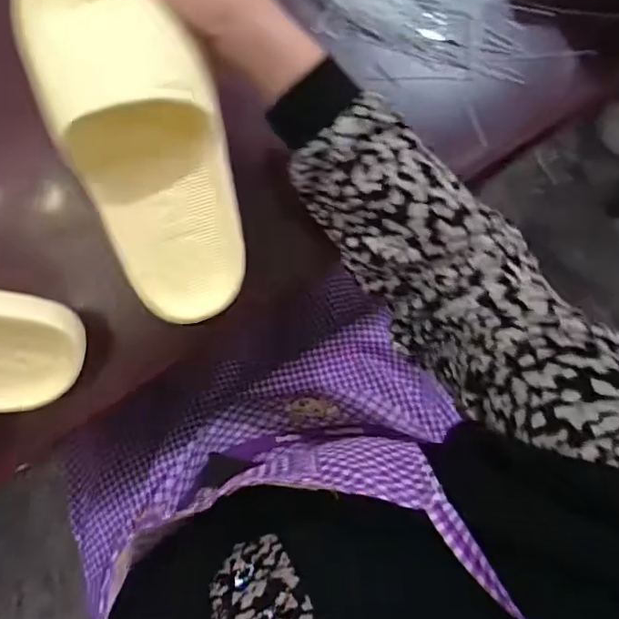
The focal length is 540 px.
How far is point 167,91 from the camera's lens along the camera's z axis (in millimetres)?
303

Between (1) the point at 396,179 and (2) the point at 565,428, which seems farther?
(1) the point at 396,179

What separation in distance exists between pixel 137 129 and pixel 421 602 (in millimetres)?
335

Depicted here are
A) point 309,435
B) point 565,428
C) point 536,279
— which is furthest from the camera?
point 309,435

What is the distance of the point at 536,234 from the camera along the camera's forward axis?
147.6 cm

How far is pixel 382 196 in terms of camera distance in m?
0.353

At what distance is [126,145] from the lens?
1.201ft

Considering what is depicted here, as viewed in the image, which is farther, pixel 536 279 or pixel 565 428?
pixel 536 279

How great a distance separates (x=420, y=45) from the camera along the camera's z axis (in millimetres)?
454

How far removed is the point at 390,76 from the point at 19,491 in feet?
3.632

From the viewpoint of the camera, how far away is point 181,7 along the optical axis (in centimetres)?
29.9

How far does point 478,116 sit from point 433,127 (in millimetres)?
42

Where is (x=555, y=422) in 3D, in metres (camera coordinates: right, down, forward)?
(0.106, 0.046, 0.263)

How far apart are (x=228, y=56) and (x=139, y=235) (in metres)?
0.130

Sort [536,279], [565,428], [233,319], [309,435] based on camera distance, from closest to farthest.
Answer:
[565,428] < [536,279] < [309,435] < [233,319]

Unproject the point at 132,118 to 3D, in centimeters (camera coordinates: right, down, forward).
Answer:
(-12.7, -13.7, 35.8)

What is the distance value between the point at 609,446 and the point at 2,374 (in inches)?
13.74

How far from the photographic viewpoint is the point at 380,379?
24.38 inches

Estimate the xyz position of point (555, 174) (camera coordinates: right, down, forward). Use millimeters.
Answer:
(598, -345, 1369)

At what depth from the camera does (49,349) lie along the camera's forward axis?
0.367 meters

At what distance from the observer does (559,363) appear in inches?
11.01

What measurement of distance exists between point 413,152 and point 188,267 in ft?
0.552
